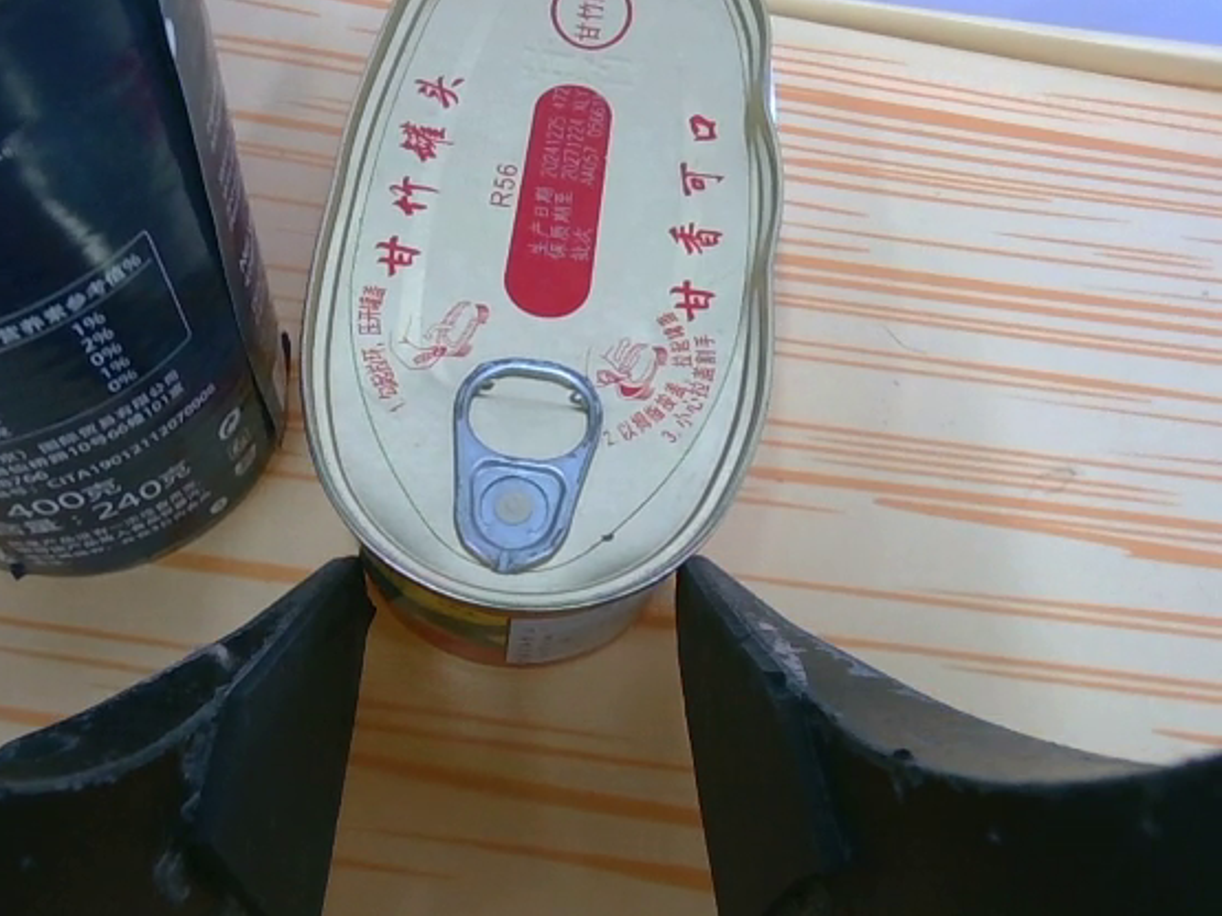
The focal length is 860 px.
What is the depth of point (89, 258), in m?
0.088
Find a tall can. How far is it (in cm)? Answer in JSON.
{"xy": [49, 366], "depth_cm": 9.6}
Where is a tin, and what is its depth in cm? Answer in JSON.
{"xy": [540, 344], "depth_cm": 13.1}
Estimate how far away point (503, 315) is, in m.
0.133
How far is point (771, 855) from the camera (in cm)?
8.7
